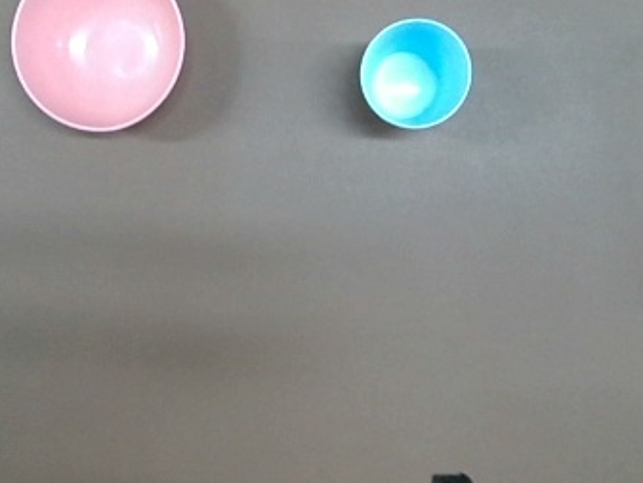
Query: Compute the depth of the point at 16,165 in camera coordinates. Use mm. Format: JSON
Result: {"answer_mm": 607}
Query: If I'm looking through this camera, how far away is the point at 420,401, in mm? Format: JSON
Result: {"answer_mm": 626}
Query: camera to the point at 477,6 distance pls
Use mm. Format: JSON
Result: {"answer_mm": 593}
Query: So how far away from us is the point at 342,449 in this picture, in mm? Format: JSON
Result: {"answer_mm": 631}
Query: How far from the camera would you say the point at 292,251 is, in mm? Format: JSON
Result: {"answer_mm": 614}
Query: What distance is the point at 199,138 from the camera at, in mm? Format: JSON
Result: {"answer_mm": 605}
Query: Can you tell if the point at 115,438 is more than 1000 millimeters away from the camera? Format: JSON
Result: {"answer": false}
